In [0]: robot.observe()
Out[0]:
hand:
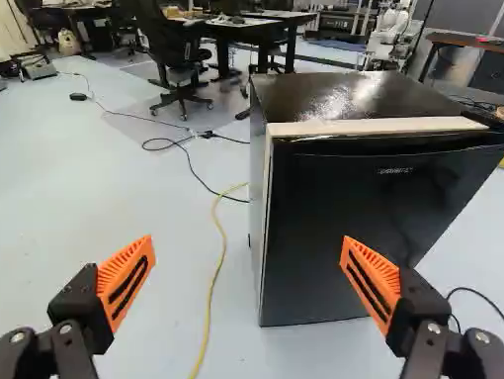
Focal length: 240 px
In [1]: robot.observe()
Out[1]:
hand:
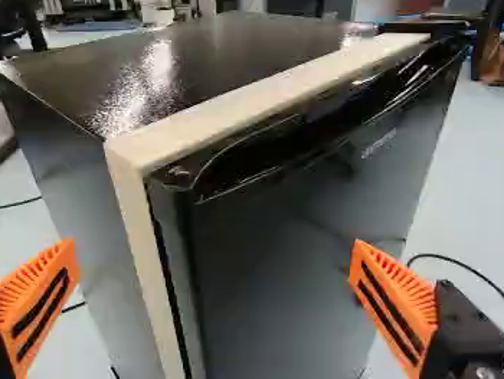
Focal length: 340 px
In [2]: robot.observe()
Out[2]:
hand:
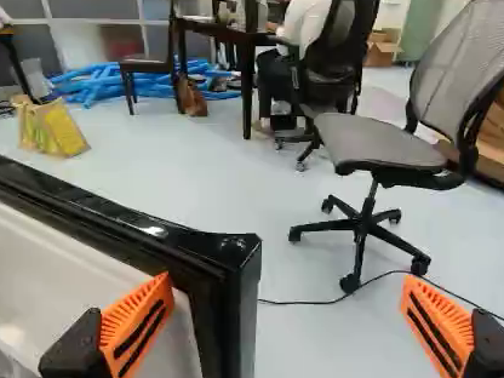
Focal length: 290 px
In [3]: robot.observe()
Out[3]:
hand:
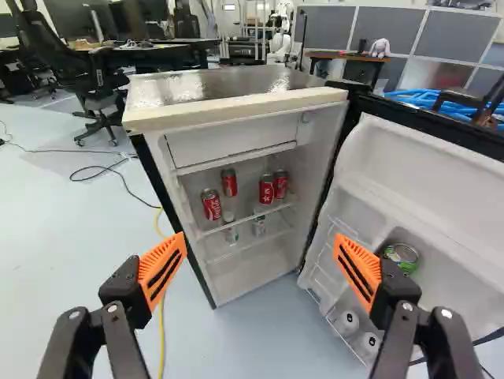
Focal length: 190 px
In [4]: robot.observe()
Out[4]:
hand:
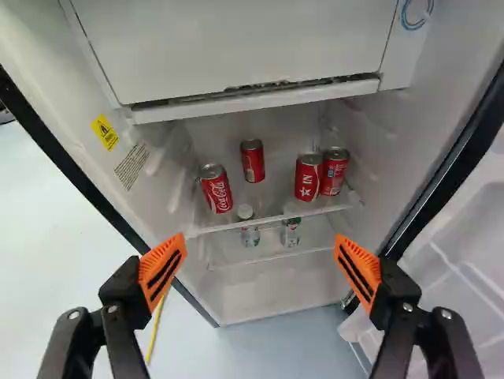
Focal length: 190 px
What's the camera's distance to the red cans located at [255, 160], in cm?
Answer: 46
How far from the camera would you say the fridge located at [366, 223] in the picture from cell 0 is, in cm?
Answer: 54
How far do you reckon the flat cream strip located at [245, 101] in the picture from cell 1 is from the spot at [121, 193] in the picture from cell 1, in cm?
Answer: 12
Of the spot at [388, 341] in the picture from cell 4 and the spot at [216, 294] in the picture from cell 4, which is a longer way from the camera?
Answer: spot at [216, 294] in the picture from cell 4
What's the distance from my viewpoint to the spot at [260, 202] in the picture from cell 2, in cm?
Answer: 169
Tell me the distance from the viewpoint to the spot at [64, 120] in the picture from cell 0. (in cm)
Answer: 232
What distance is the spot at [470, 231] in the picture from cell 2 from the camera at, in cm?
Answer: 147
